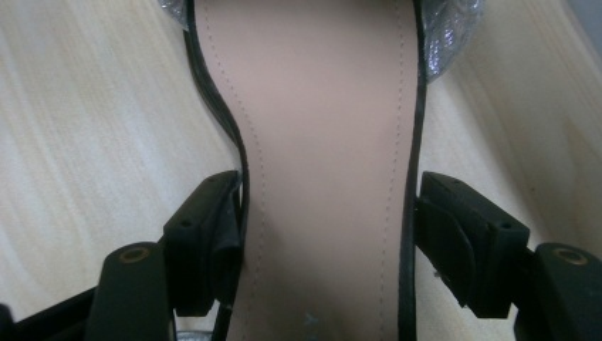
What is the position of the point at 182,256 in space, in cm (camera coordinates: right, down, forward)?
(-2.5, 1.8, 6.6)

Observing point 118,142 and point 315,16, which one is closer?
point 315,16

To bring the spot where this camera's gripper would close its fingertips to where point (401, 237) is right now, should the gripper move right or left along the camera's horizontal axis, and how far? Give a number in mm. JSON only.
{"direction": "right", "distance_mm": 19}

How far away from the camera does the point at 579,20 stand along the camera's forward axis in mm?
113

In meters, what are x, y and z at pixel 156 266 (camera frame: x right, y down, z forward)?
(-0.028, 0.019, 0.061)

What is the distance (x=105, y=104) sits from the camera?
0.401 ft

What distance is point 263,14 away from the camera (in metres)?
0.093

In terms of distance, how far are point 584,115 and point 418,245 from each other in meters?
0.082

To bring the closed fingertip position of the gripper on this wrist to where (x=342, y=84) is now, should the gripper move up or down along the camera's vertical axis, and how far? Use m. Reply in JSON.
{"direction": "up", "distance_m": 0.031}

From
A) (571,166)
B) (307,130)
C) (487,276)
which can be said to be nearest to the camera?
(487,276)

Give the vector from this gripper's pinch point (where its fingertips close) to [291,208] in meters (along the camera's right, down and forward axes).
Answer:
(-0.011, 0.004, -0.027)

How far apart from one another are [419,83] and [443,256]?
1.93 inches

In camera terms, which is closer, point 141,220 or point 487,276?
point 487,276

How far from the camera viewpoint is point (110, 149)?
0.398 ft

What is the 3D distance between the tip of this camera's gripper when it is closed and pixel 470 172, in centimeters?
5.4

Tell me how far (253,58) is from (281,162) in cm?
3.2

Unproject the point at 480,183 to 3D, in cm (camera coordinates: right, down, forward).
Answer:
(6.6, 0.5, 11.2)

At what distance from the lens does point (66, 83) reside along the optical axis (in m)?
0.123

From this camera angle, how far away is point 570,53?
0.370 ft

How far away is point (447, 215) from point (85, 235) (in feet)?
0.426

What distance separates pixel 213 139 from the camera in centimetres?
11.9

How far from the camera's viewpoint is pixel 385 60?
0.296ft

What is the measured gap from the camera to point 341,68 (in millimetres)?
90

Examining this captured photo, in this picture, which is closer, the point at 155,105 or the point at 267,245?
the point at 267,245

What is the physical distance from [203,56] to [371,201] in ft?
0.211

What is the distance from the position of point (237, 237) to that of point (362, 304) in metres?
0.038

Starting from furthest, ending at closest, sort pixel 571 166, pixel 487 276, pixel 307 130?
pixel 571 166 > pixel 307 130 > pixel 487 276
